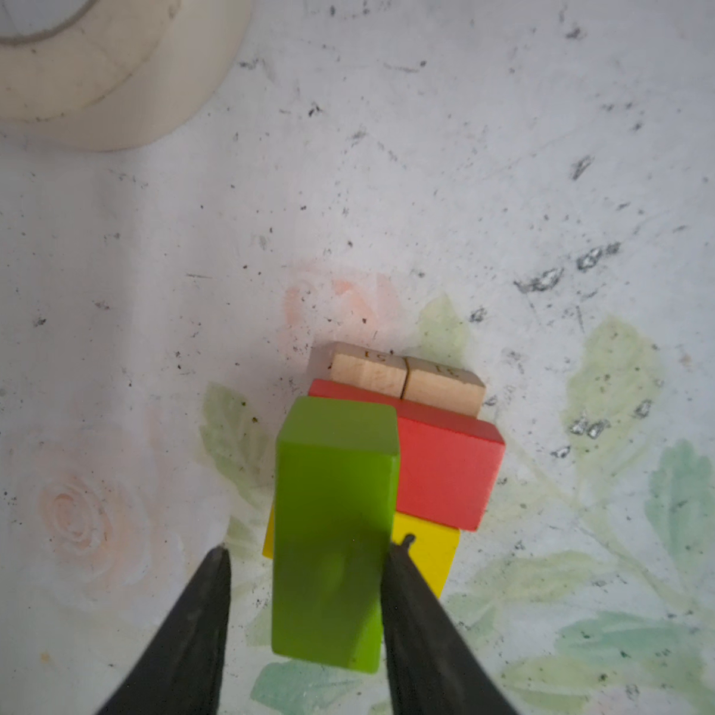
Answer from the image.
**Question:** Point to the green bar. Answer in JSON.
**Answer:** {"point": [331, 526]}

**Question:** Robot, how far are your fingertips from the yellow bar in inches? Roughly is fine. Answer in JSON.
**Answer:** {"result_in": 2}

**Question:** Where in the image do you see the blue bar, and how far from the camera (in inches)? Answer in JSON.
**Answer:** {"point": null, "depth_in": null}

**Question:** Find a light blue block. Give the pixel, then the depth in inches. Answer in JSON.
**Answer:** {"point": null, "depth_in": null}

**Question:** Point to the red bar, then give the depth in inches. Answer in JSON.
**Answer:** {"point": [443, 463], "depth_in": 5}

